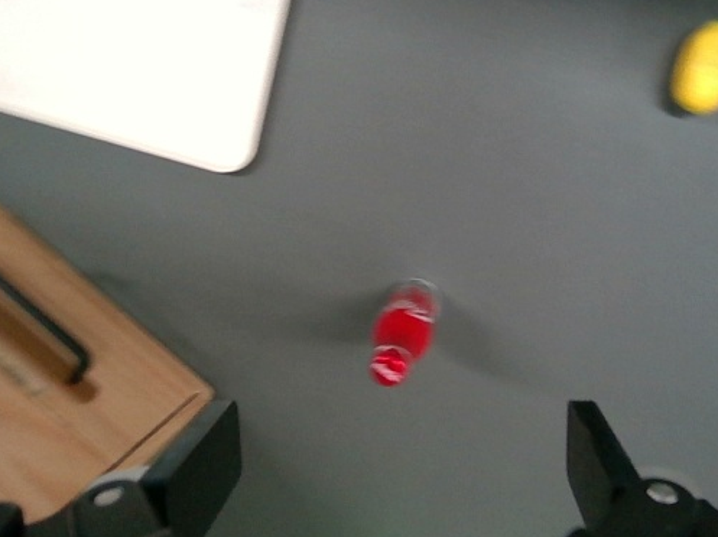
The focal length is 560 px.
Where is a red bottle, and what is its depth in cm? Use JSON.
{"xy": [403, 328], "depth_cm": 49.4}
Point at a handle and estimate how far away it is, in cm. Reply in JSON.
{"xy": [83, 358], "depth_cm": 51.8}
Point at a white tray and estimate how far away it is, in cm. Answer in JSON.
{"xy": [127, 0], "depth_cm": 59.1}
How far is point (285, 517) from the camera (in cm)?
68.4
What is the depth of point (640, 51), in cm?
57.1
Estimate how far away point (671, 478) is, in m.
0.643
